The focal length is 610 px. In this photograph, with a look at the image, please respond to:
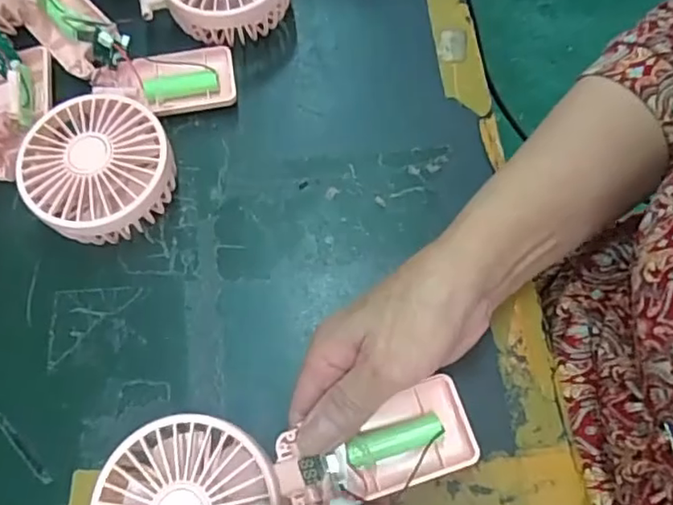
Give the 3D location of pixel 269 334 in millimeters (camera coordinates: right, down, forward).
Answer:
(-39, 47, 348)

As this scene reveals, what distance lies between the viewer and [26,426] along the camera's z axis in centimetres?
32.9

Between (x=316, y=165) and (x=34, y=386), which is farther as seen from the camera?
(x=316, y=165)

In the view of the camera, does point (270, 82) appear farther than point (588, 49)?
No

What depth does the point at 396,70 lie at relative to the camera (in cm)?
41.4

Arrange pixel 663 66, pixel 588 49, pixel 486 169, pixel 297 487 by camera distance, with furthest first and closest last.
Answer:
pixel 588 49
pixel 486 169
pixel 663 66
pixel 297 487

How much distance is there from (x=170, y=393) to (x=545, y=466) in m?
0.204

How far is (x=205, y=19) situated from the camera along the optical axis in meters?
0.386

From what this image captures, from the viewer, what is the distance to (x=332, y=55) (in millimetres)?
419

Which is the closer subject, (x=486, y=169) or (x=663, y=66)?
(x=663, y=66)

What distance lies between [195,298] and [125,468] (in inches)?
4.20

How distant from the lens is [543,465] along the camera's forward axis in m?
0.320

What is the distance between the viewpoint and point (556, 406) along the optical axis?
33.2cm

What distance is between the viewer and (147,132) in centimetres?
34.9

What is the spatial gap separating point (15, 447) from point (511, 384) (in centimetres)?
27.4

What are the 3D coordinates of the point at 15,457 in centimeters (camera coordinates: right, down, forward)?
(-17.6, 11.2, 32.3)

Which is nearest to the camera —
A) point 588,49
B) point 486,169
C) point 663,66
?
point 663,66

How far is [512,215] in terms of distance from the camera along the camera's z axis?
295 mm

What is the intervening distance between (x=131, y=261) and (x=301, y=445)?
15.8 centimetres

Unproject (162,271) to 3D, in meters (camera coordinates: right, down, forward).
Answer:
(-0.106, 0.011, 0.361)

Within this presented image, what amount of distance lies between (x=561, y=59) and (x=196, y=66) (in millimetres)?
1162

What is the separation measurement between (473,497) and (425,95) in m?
0.247

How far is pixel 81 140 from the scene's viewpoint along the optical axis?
1.119 ft
